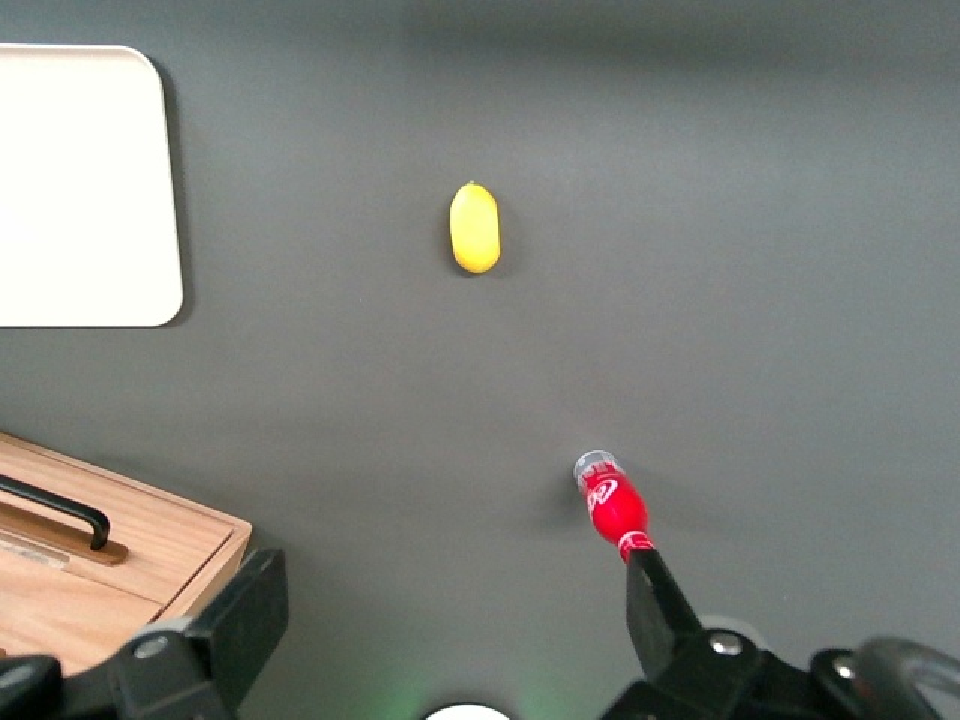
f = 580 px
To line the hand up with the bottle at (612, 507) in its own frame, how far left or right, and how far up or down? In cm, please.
12.1 centimeters to the right, then 12.4 centimeters down
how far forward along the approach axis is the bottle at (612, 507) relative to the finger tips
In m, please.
About 0.350 meters
